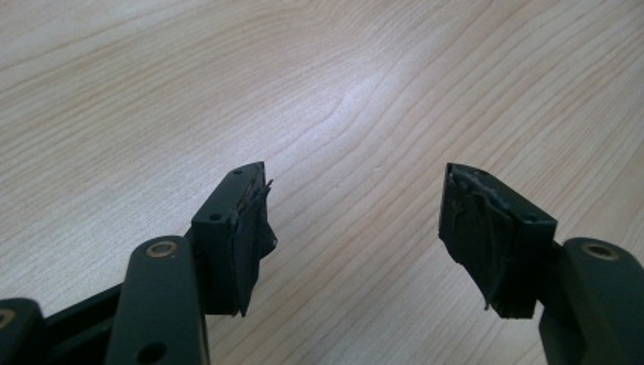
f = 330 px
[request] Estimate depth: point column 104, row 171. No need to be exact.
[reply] Approximately 13 centimeters
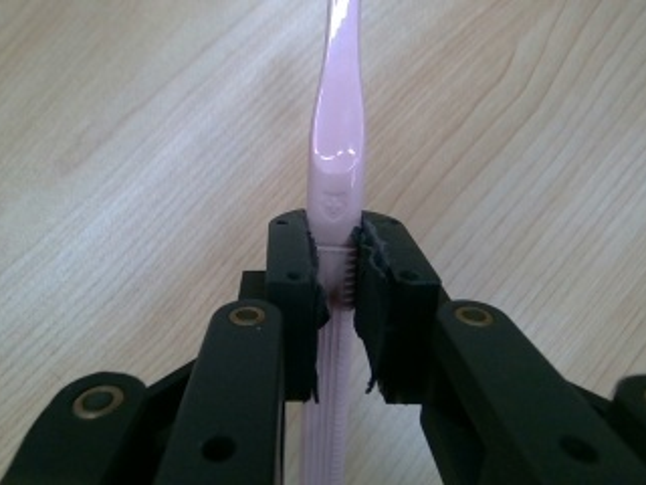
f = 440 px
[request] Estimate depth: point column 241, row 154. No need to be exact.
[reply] Approximately 16 centimeters
